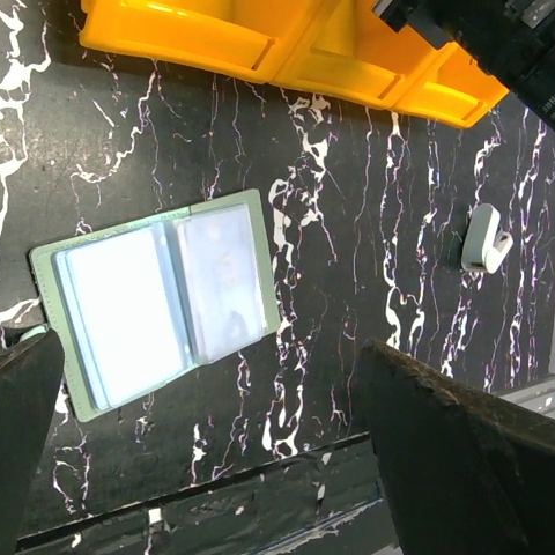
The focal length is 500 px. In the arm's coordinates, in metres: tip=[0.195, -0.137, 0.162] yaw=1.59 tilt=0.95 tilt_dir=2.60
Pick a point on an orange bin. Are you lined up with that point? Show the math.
Orange bin: pixel (306, 45)
Where the gripper would land if it went straight down: (43, 289)
Offset right in the image ≈ 0.140 m
Offset up in the image ≈ 0.139 m
Image right, in the arm's axes = (cos(yaw), sin(yaw)) = (cos(1.59), sin(1.59)) = (-0.019, 1.000)
Image up, in the arm's axes = (-sin(yaw), cos(yaw)) = (-1.000, -0.019)
Move = offset right × image right + offset up × image up = 0.140 × (-0.019, 1.000) + 0.139 × (-1.000, -0.019) = (-0.142, 0.137) m
Target = tip + move = (0.195, -0.137) + (-0.142, 0.137) = (0.053, 0.000) m
Length of the move = √((-0.142)² + 0.137²) = 0.197 m
Lined up (within 0.02 m)? 0.197 ≥ 0.02, so no
